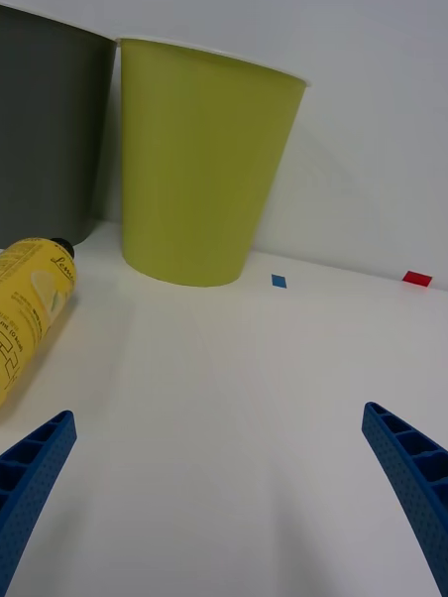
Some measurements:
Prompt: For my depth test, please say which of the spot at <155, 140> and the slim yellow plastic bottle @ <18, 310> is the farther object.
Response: the spot at <155, 140>

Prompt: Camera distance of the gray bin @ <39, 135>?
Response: around 388 millimeters

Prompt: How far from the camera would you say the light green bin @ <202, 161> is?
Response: around 378 millimeters

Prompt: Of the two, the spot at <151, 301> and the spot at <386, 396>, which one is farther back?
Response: the spot at <151, 301>

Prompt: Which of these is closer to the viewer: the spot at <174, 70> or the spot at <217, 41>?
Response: the spot at <174, 70>

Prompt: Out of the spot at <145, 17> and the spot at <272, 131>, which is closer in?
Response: the spot at <272, 131>

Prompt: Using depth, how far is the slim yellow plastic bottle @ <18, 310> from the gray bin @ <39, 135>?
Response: around 234 millimeters

